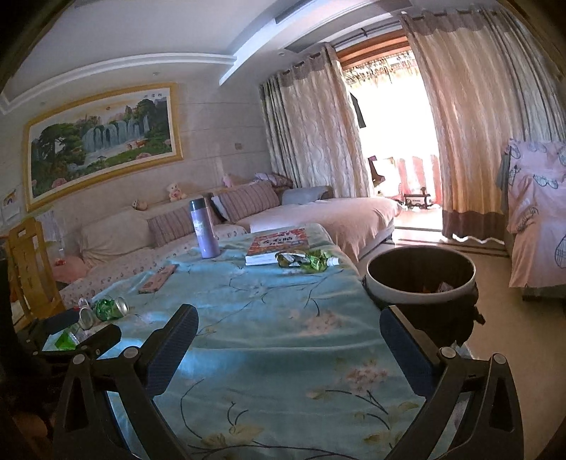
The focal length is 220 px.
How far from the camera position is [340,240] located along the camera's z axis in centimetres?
125.5

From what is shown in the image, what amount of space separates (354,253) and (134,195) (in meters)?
2.180

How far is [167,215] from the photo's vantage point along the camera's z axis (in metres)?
1.938

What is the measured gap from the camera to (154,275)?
59.4 centimetres

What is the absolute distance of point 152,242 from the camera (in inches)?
73.36

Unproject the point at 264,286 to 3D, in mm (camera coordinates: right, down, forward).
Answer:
(-44, 86, 428)

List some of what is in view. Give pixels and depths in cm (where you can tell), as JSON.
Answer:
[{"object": "dark trash bin", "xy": [420, 280], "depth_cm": 39.1}, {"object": "wooden chair", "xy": [30, 269]}]

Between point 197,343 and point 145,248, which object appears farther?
point 145,248

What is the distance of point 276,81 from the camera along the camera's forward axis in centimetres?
236.6

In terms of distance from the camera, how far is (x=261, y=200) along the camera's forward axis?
2.405 meters

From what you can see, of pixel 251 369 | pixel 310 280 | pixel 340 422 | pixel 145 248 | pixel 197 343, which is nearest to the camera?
pixel 340 422

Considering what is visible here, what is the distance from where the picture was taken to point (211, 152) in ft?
7.975

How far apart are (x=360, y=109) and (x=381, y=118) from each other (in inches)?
15.43

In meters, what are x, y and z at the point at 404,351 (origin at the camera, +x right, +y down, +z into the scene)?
(0.050, 0.046, 0.075)

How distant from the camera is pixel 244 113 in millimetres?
2644

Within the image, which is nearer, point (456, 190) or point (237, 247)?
point (237, 247)

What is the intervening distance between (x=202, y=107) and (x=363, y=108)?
7.865 feet

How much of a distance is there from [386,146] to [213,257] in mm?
3338
